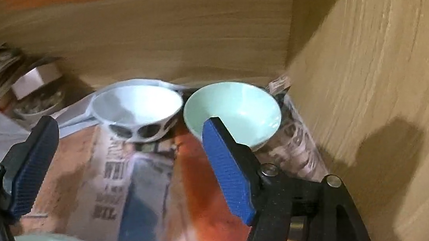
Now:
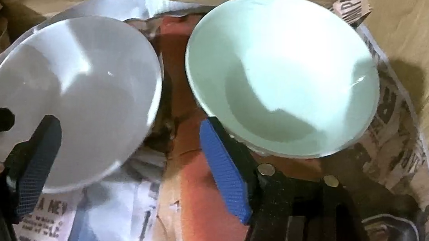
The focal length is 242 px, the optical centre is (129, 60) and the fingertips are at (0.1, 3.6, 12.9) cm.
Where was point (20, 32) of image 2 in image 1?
[78, 95]
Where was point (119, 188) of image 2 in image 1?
[150, 176]
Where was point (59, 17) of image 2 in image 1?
[105, 88]
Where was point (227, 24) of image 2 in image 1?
[206, 97]
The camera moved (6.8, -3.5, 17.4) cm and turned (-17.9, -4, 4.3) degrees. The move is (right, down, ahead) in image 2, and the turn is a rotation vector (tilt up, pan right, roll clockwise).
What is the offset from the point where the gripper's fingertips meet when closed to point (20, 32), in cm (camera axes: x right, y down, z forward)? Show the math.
In image 1: (78, 95)
Lens distortion: too large to triangulate
Depth ≈ 29.6 cm
Right of the camera ≈ -14.3 cm
Down from the camera ≈ -3.7 cm
From the fingertips = (right, down, depth) - fingertips = (-14.3, -3.7, 29.6) - (0.1, 3.6, 12.9) = (-14.4, -7.3, 16.7) cm
Would closing now pinch that exact spot? no
